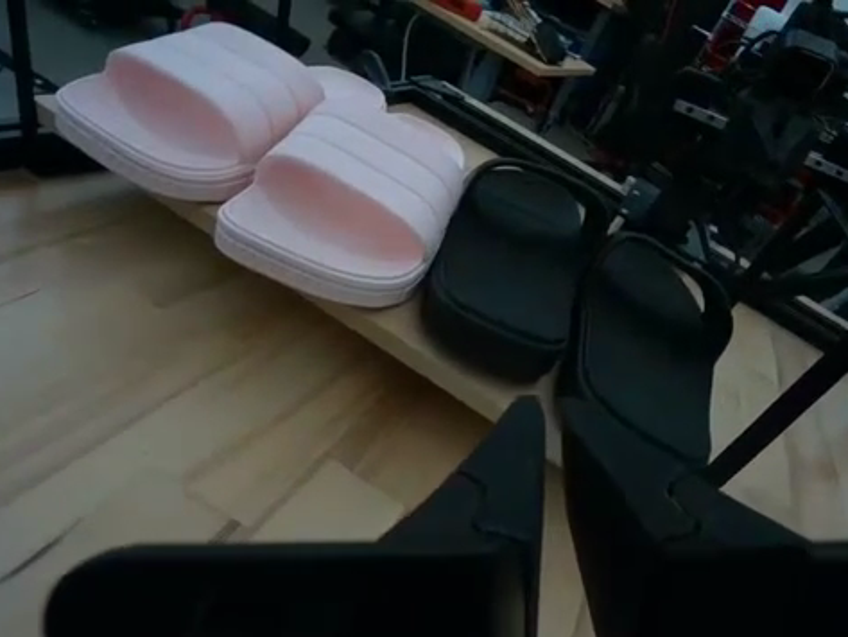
<question>which direction does the sole-up black slide seen at 529,218 need to be dragged to reach the pink slide seen at 336,223, right or left?</question>
<answer>Left.</answer>
<question>Hey, can you tell me if the pink slide seen at 336,223 is wider than 20 centimetres? Yes or no?</question>
<answer>No.</answer>
